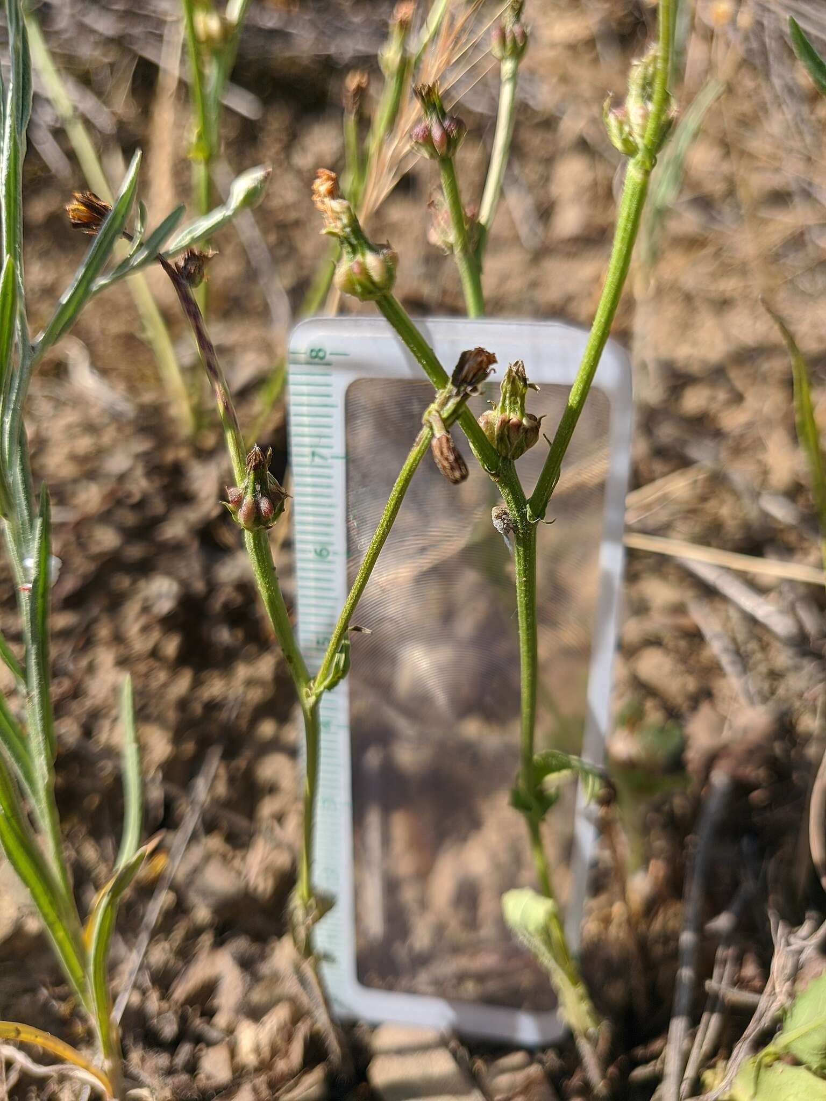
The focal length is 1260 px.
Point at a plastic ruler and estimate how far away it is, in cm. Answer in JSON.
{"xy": [327, 592], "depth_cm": 17.0}
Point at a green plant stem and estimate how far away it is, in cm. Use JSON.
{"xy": [263, 570], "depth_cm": 13.1}
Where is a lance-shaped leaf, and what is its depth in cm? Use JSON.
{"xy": [40, 649], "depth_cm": 13.7}
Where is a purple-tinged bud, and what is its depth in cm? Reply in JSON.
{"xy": [257, 494], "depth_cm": 12.4}
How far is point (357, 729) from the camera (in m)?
0.18
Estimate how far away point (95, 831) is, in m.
0.19
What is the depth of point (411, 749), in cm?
18.6
